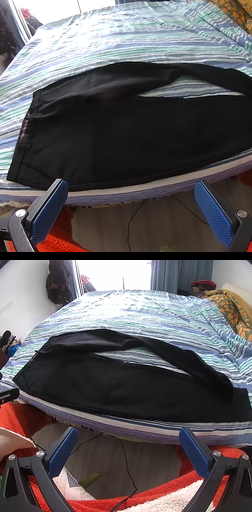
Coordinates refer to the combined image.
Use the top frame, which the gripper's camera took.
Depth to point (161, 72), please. approximately 17.7 inches
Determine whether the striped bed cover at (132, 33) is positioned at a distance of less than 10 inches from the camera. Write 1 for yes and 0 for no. 0
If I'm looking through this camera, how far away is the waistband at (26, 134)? approximately 14.8 inches
